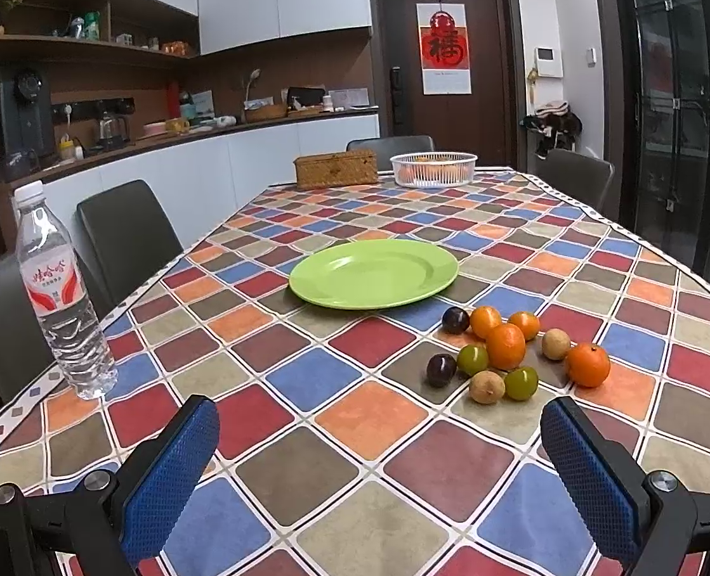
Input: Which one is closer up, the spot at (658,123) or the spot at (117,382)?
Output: the spot at (117,382)
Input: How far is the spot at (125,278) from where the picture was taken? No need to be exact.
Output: 1030 mm
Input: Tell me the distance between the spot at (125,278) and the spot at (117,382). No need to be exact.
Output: 811 mm
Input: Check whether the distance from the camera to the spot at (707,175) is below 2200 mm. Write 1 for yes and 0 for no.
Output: 1
